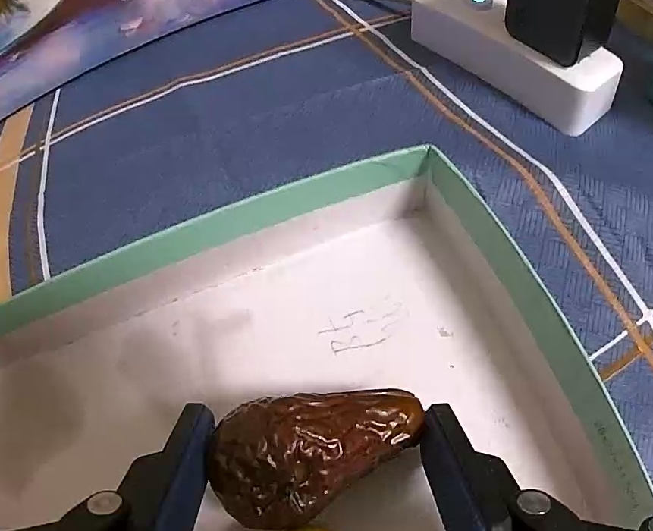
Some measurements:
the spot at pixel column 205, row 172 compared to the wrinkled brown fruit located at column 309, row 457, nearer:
wrinkled brown fruit located at column 309, row 457
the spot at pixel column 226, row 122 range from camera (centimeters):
21
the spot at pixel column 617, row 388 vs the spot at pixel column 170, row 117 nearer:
spot at pixel column 617, row 388
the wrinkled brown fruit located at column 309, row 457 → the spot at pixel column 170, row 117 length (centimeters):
19
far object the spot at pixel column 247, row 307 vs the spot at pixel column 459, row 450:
spot at pixel column 247, row 307
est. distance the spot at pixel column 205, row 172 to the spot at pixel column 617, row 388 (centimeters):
18
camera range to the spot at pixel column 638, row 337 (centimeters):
13
